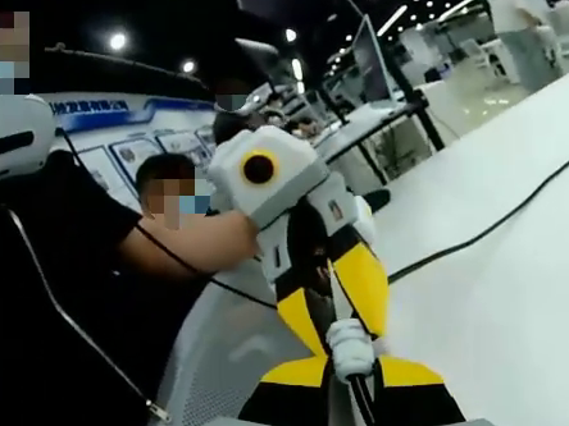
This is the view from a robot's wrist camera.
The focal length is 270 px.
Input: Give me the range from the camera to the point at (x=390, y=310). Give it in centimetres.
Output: I'd say 29.5 centimetres.
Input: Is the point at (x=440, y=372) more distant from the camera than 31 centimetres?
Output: no
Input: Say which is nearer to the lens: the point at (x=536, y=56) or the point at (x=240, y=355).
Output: The point at (x=240, y=355), I think.
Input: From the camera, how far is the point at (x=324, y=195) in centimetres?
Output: 19.7 centimetres, roughly.
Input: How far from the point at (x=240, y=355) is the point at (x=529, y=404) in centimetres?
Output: Just about 27.9 centimetres.
